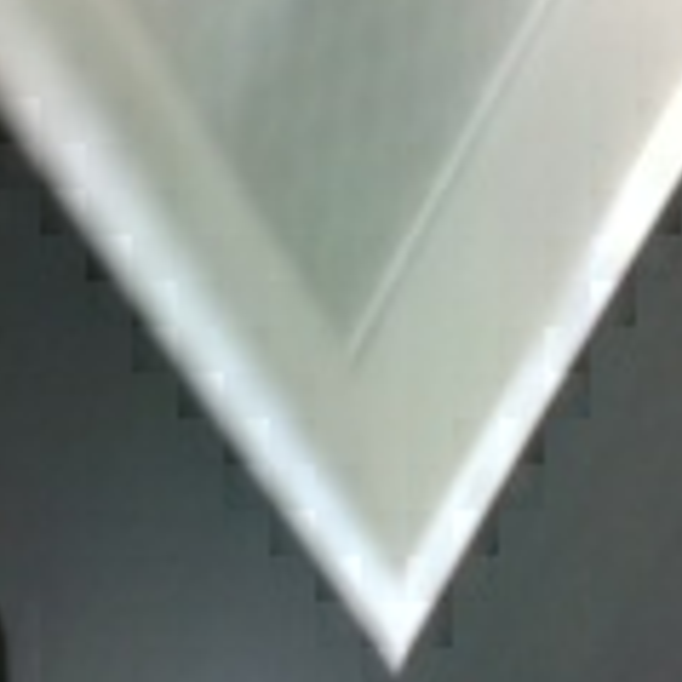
Q: the depth at point (20, 621) (mm)? No need to be exact. Format: JSON
A: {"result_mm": 151}
Q: From the camera, how far is point (31, 146) (mm)? No need to be exact. Format: JSON
A: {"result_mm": 135}
Q: Find the distance between point (25, 381) and the camera. In mm, please. No need to be exact. Format: JSON
A: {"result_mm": 142}
